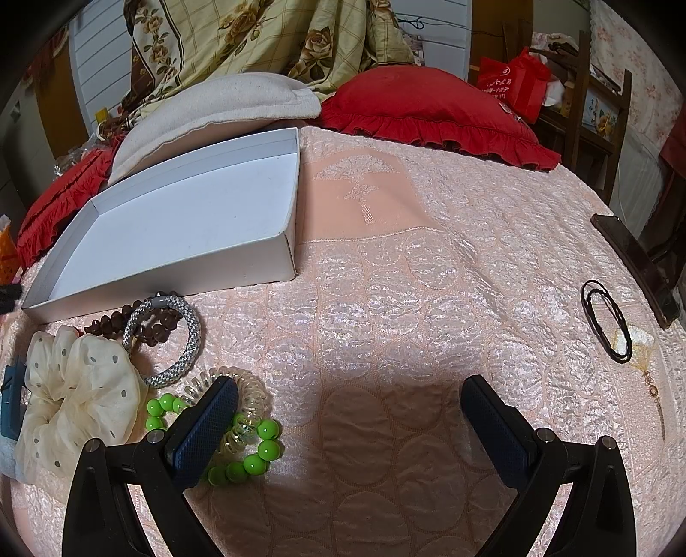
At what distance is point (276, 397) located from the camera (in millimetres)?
111

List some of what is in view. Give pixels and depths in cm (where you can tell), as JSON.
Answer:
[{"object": "silver bracelet", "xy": [193, 328]}, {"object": "pink bedspread", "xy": [386, 300], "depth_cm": 14.0}, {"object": "clear coil", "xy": [253, 406]}, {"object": "white box", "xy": [171, 214], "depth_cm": 21.0}, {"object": "cream scrunchie", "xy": [77, 385]}, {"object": "black band", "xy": [606, 319]}]

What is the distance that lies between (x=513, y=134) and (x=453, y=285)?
0.296m

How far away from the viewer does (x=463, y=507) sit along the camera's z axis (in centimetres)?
7.6

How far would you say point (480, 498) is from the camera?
7.7cm

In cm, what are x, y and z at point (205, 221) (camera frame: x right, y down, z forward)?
(-11.9, -7.1, 19.5)

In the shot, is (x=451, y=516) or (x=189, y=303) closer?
(x=451, y=516)

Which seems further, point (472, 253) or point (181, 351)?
point (472, 253)

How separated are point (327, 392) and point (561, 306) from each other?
6.14 inches

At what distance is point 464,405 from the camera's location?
0.099 meters

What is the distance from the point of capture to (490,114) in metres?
0.246

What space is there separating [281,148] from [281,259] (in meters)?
0.202

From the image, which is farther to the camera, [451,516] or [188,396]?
[188,396]

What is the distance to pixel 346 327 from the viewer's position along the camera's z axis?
131 mm

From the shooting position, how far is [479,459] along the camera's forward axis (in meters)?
0.088

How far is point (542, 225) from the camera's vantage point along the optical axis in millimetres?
183

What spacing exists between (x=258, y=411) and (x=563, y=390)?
0.505 ft

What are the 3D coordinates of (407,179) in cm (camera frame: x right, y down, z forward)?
(5.6, -11.2, 21.3)
